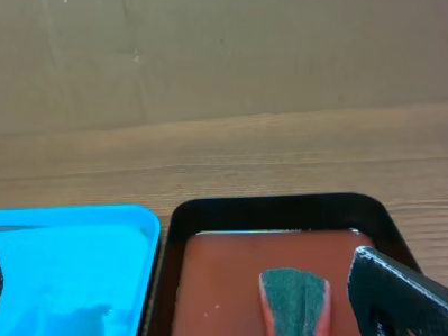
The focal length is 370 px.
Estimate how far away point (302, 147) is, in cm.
50.2
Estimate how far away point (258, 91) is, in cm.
61.2
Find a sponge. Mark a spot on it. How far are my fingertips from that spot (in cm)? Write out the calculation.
Where the fingertips would meet: pixel (172, 266), depth ≈ 9.5 cm
Sponge: pixel (294, 290), depth ≈ 26.5 cm
Ahead = object depth − fingertip depth = 26.5 − 9.5 = 17.0 cm
Right of the fingertips ≈ 8.9 cm
Down from the fingertips ≈ 8.1 cm
Straight-line distance = √(ahead² + right² + down²) = √(17.0² + 8.9² + 8.1²) = 20.8 cm
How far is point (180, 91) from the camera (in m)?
0.634
